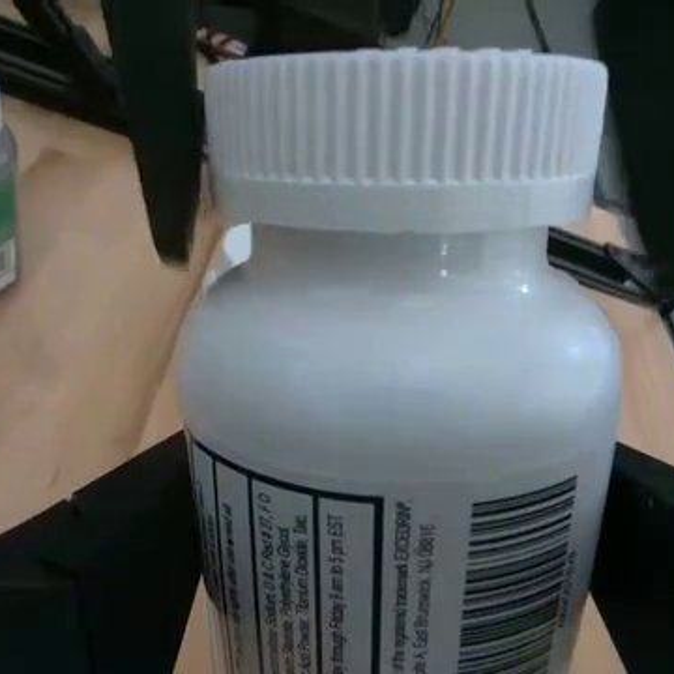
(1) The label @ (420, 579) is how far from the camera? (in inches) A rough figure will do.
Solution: 3 inches
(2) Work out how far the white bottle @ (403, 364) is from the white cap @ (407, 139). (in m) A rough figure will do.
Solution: 0.02 meters
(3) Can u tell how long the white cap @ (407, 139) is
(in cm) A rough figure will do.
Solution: 5 centimeters
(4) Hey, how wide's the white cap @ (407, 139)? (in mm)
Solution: 18 millimeters
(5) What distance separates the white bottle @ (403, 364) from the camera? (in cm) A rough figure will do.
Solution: 7 centimeters
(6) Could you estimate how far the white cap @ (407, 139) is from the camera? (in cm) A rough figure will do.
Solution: 6 centimeters
